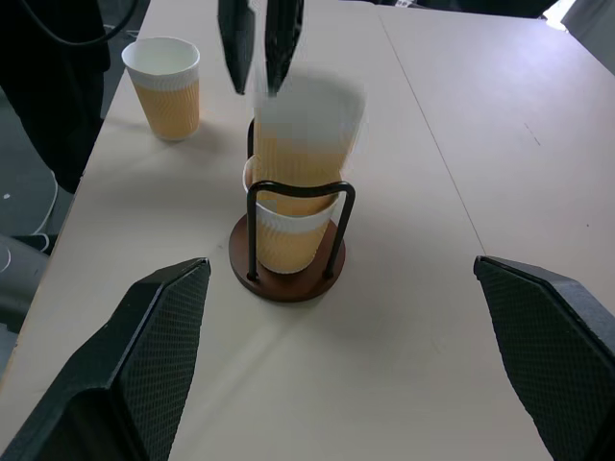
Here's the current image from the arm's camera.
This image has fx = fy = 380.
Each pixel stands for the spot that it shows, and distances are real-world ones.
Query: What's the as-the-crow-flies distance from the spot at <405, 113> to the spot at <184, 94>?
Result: Approx. 28.7 cm.
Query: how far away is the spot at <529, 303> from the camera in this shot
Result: Approx. 7.8 cm.
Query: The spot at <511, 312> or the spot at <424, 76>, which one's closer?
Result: The spot at <511, 312>.
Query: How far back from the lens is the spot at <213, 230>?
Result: Approx. 35.7 cm.
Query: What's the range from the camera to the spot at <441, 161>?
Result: Approx. 45.6 cm.
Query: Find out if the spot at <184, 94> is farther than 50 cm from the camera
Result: No.
